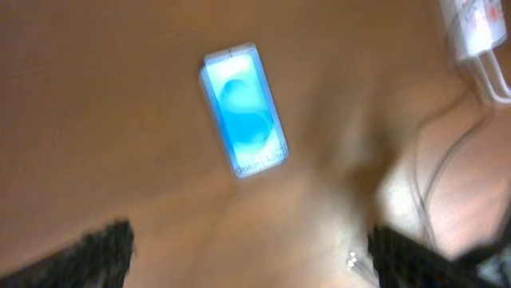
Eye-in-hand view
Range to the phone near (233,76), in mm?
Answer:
That's 350mm.
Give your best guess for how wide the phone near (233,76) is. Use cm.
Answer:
I'd say 8cm.
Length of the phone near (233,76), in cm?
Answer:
About 17cm, I think.
